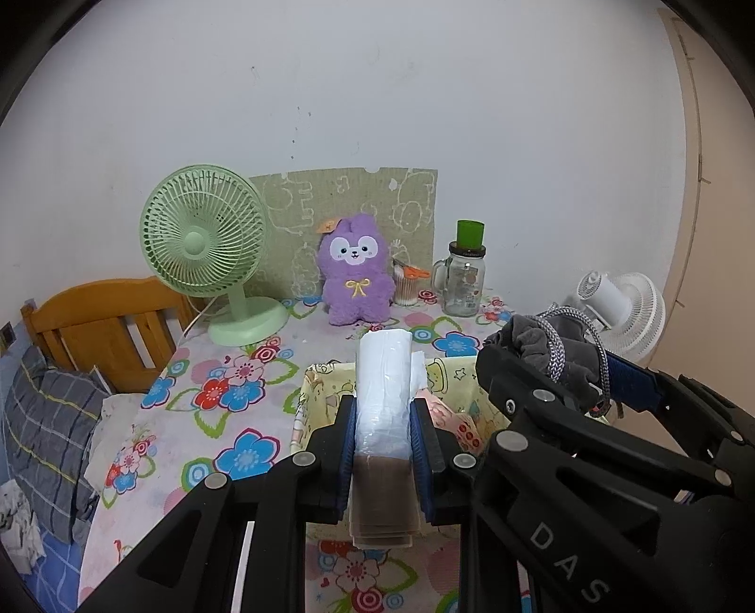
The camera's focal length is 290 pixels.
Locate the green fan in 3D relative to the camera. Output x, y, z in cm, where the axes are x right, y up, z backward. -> (-24.6, 13.6, -33.3)
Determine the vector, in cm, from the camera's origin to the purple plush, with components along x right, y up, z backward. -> (-5.1, 12.9, -52.2)
